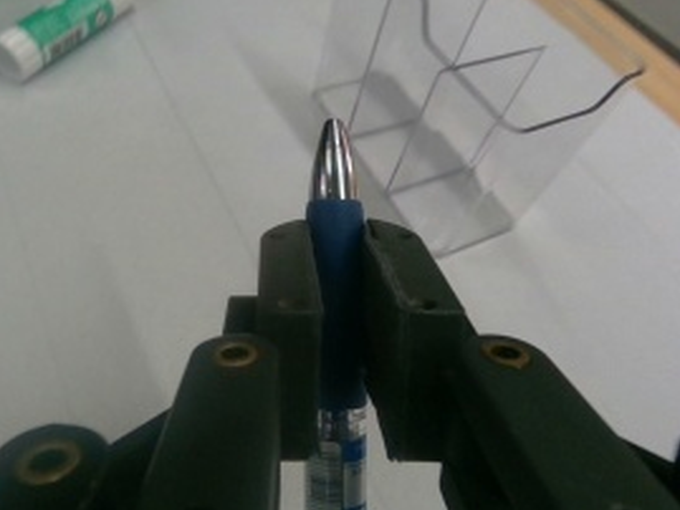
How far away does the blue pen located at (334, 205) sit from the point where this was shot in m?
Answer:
0.10 metres
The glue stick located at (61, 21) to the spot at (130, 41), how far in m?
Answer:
0.04 metres
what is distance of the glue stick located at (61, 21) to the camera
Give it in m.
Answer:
0.28 metres
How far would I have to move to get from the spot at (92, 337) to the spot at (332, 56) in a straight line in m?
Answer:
0.18 metres
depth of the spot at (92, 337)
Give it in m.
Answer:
0.21 metres
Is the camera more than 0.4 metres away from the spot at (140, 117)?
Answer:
No
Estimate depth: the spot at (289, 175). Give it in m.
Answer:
0.28 metres
